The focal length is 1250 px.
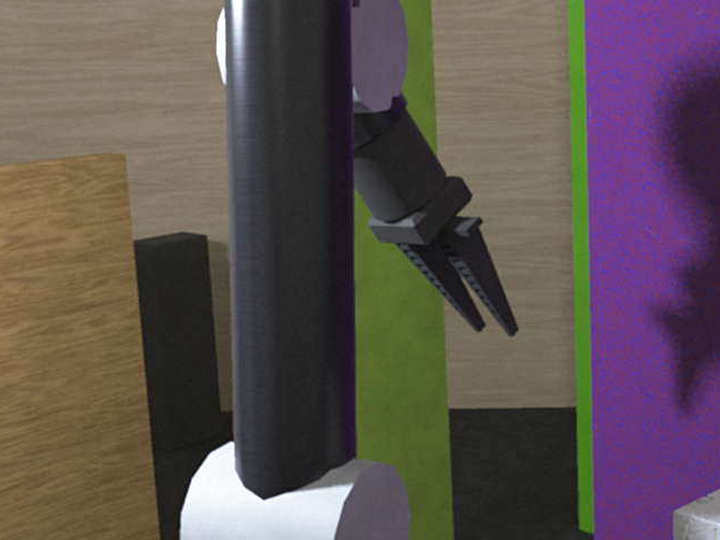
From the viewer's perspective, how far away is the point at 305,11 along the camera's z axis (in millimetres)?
678

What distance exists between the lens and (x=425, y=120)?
205.3 centimetres

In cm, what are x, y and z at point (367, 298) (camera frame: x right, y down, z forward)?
(1.2, 4.6, 200.2)

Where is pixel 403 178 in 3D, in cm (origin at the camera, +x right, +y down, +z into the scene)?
(3.2, -6.7, 90.7)

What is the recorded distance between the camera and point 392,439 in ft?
6.809

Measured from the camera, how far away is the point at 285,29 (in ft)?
2.222

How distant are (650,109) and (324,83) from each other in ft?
1.447

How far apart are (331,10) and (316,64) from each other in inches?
1.23

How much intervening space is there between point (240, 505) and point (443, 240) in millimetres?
296

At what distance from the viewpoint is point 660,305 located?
1065mm

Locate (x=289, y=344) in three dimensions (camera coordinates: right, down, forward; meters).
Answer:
(-0.039, 0.042, 0.697)

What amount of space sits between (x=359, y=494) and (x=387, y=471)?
34 millimetres

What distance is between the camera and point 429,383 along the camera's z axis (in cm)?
212.5

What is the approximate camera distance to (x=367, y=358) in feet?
6.614

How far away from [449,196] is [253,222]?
0.267 meters

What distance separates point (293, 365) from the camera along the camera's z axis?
0.699 m

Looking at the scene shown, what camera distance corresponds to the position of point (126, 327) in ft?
7.072

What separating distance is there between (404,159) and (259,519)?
0.309 meters
